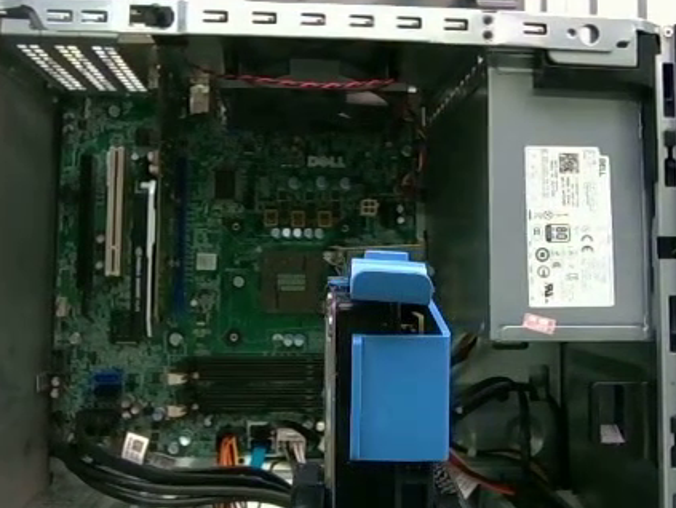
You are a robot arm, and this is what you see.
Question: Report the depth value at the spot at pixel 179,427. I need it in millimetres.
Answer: around 422 millimetres

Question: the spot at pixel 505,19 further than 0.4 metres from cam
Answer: no

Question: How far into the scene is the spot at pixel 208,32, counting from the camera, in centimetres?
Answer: around 28.0 centimetres

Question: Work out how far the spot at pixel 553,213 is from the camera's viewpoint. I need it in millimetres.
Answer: around 304 millimetres

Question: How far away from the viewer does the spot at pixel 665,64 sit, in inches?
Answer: around 11.8 inches

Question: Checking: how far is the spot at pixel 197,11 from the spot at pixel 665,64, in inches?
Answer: around 8.8 inches

